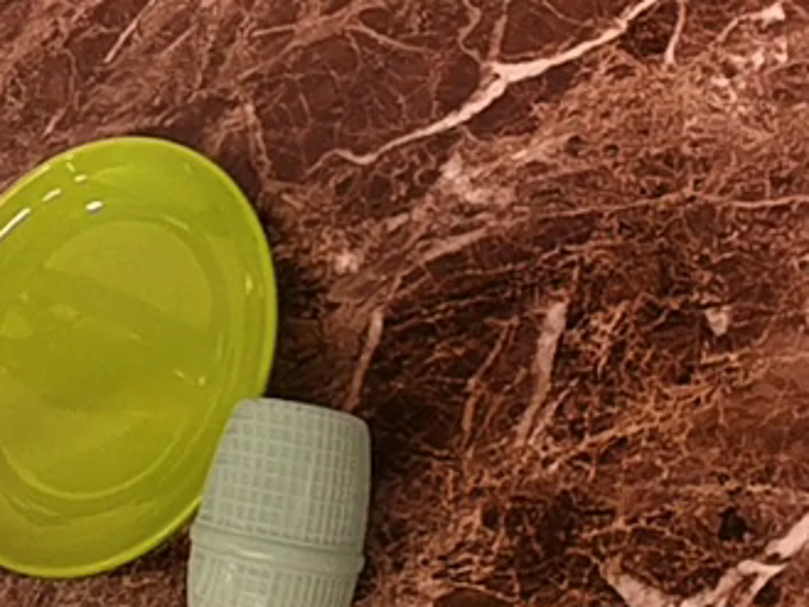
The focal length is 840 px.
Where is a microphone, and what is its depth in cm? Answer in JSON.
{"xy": [284, 517], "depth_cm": 19.7}
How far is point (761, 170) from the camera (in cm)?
21.7
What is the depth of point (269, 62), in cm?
29.1
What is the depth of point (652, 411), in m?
0.212
